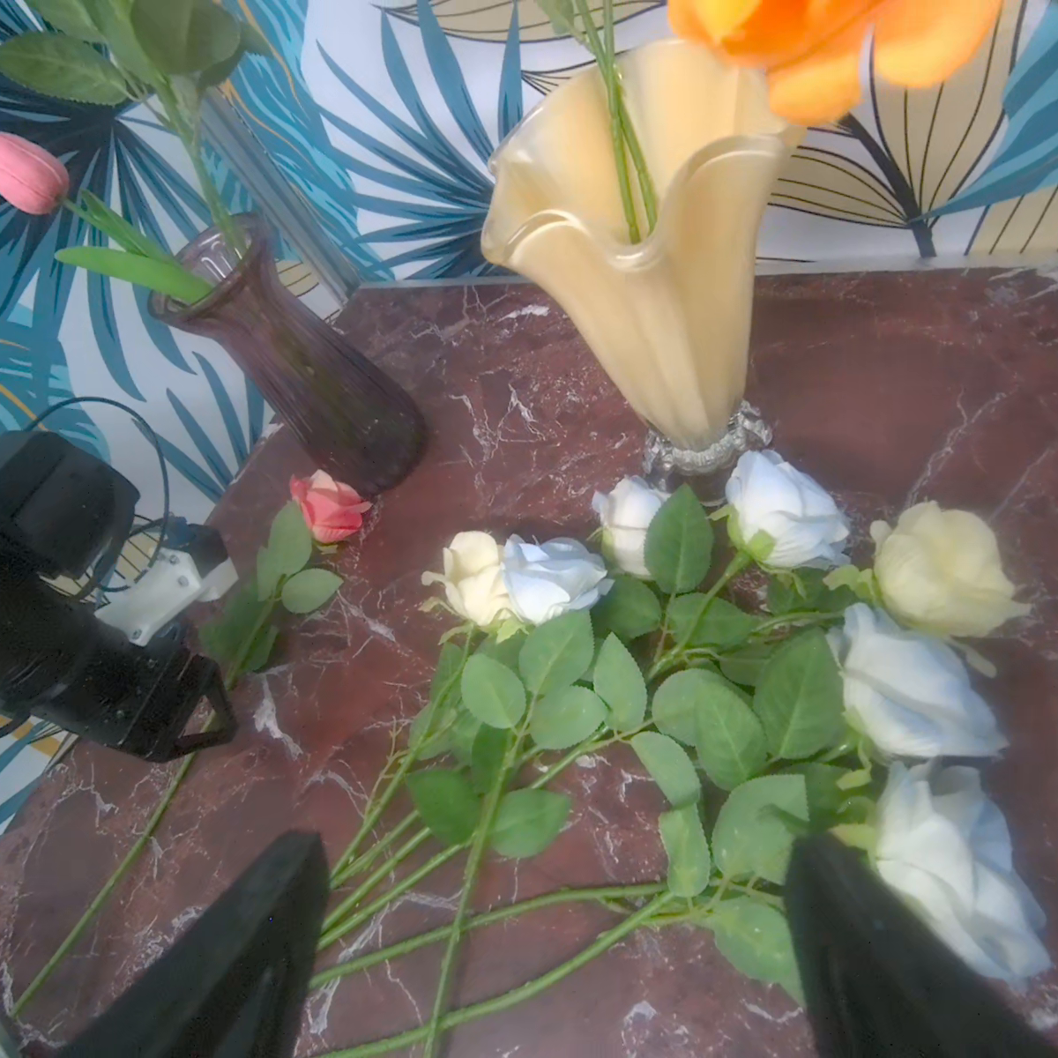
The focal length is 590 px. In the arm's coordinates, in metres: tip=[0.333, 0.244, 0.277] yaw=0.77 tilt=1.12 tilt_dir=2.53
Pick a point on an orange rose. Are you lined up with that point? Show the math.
Orange rose: at (797, 38)
Where the gripper would land, going straight down: (740, 941)
Gap right in the image: about 0.059 m
Gap up in the image: about 0.091 m
Image right, in the arm's axes = (cos(yaw), sin(yaw)) = (cos(0.77), sin(0.77)) = (0.718, 0.696)
Image up, in the arm's axes = (-sin(yaw), cos(yaw)) = (-0.696, 0.718)
Move = gap right * image right + gap up * image up = 0.059 * (0.718, 0.696) + 0.091 * (-0.696, 0.718) = (-0.021, 0.106) m
New position = tip + move = (0.333, 0.244) + (-0.021, 0.106) = (0.312, 0.350) m
Length of the move = sqrt((-0.021)^2 + 0.106^2) = 0.108 m
Lined up (within 0.02 m)? 0.108 >= 0.02, so no
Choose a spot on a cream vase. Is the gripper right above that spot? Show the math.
Cream vase: at (656, 302)
Where the gripper would land, going straight down: (740, 941)
Gap right in the image: about 0.021 m (as if seen from straight overhead; perspective puts the point's pixel left of the landing spot)
Gap up in the image: about 0.218 m
Image right, in the arm's axes = (cos(yaw), sin(yaw)) = (cos(0.77), sin(0.77)) = (0.718, 0.696)
Image up, in the arm's axes = (-sin(yaw), cos(yaw)) = (-0.696, 0.718)
Move = gap right * image right + gap up * image up = 0.021 * (0.718, 0.696) + 0.218 * (-0.696, 0.718) = (-0.137, 0.171) m
New position = tip + move = (0.333, 0.244) + (-0.137, 0.171) = (0.196, 0.415) m
Length of the move = sqrt((-0.137)^2 + 0.171^2) = 0.219 m
Lined up (within 0.02 m)? 0.219 >= 0.02, so no
